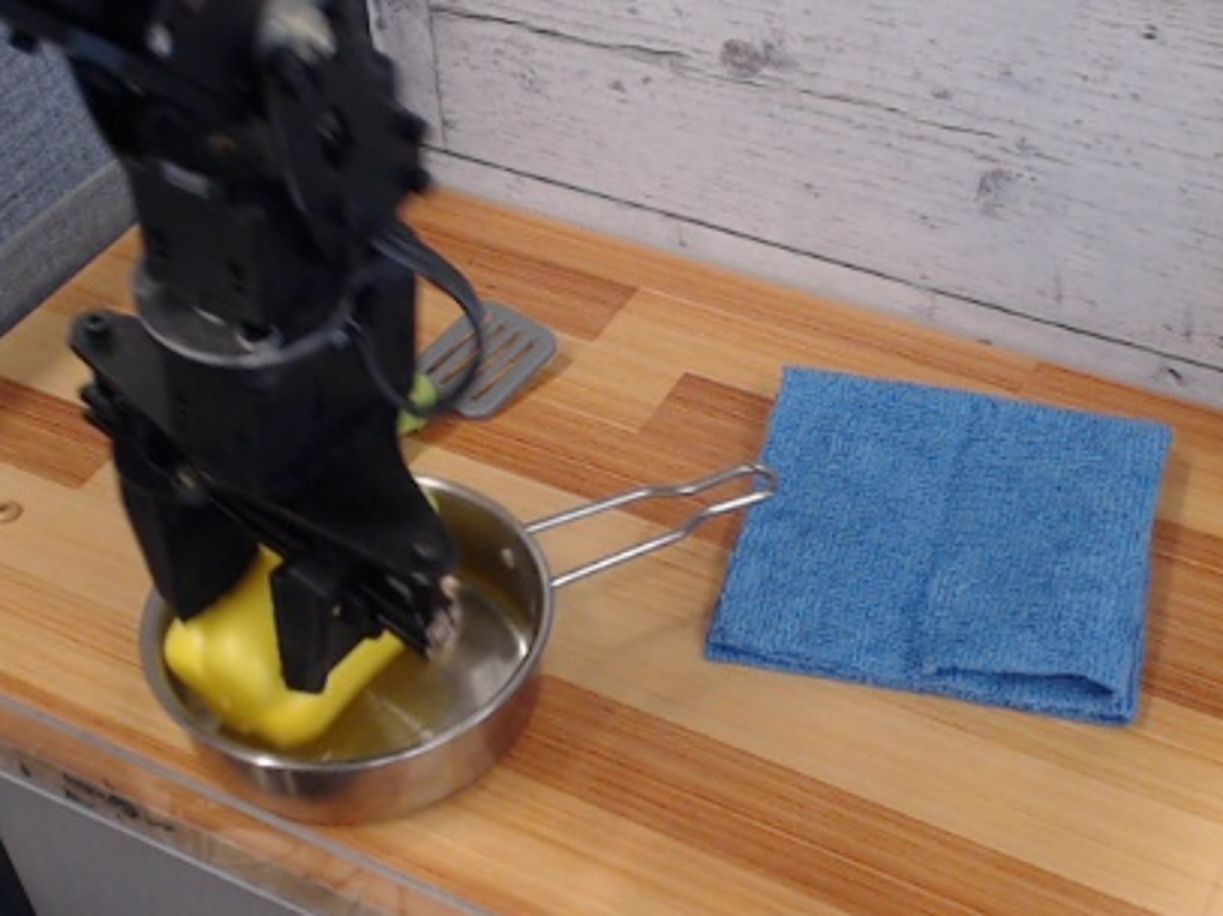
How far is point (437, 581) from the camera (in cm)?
35.8
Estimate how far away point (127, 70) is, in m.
0.249
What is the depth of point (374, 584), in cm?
37.7
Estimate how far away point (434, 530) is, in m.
0.364
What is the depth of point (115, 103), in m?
0.313
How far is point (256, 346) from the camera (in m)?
0.329
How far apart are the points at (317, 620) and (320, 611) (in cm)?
0.4
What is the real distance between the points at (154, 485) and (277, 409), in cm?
5.4
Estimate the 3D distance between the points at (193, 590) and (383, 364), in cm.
8.6
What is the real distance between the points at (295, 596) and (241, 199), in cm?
9.7
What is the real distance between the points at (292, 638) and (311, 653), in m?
0.005
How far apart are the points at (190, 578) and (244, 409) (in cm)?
8.5
